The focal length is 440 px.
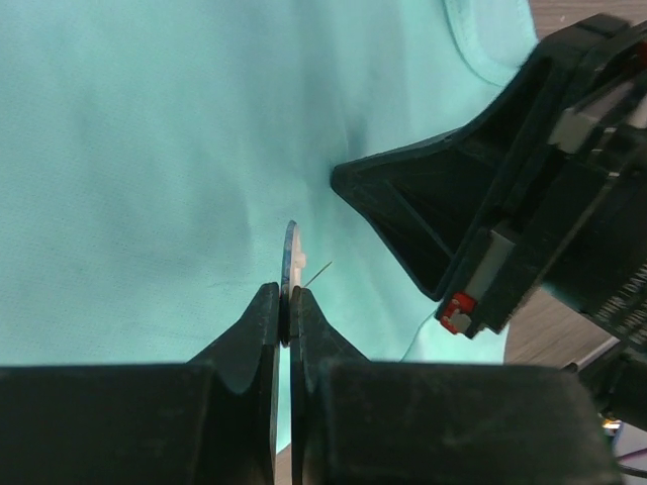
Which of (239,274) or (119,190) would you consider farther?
(239,274)

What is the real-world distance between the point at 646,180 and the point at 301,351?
10.7 centimetres

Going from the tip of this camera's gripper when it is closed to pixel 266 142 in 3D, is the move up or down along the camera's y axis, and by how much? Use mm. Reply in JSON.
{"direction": "up", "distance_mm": 63}

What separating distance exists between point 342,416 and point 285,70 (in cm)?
18.0

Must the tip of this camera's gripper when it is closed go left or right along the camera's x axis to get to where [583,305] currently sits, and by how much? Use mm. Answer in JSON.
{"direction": "right", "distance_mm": 94}

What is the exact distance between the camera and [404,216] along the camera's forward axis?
0.190 m

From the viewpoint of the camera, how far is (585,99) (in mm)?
115

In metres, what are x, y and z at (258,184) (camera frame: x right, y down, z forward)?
(-0.029, -0.026, 0.192)

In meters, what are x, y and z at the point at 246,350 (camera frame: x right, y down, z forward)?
(-0.016, 0.022, 0.089)

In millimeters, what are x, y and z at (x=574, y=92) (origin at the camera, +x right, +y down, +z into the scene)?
(64, -38, 115)

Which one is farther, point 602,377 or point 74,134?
point 602,377

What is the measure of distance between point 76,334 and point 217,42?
4.97 inches

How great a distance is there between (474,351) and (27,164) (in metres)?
0.284

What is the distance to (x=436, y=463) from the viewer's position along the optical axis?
0.030 metres

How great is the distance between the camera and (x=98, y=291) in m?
0.160

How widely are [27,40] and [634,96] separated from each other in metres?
0.178

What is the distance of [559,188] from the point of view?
0.119 m

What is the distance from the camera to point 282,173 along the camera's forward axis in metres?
0.199

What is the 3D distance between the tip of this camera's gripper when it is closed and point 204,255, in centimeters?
5.1

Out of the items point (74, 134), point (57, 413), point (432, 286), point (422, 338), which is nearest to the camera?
point (57, 413)

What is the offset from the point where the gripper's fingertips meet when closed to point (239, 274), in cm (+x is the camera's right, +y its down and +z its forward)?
(-2.3, -0.5, 4.4)

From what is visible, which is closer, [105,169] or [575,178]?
[575,178]

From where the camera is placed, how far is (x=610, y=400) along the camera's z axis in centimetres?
44.5

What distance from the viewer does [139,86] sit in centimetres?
15.6

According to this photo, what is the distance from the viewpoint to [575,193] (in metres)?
0.118

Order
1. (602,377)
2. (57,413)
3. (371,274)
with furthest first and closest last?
1. (602,377)
2. (371,274)
3. (57,413)

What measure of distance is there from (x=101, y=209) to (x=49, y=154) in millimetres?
26
